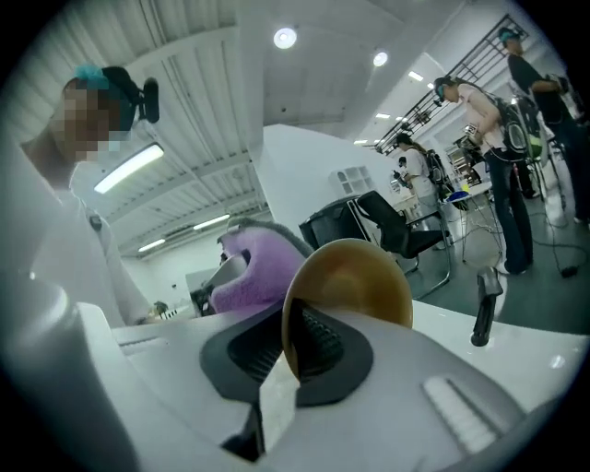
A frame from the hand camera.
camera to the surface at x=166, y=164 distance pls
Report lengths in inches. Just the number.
64.9
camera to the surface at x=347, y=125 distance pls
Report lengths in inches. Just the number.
231.4
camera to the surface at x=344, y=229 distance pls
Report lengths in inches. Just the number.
53.4
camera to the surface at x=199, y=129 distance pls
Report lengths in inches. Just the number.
55.8
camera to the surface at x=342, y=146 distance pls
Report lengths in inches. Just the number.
121.0
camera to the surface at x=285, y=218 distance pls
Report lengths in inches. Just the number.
71.4
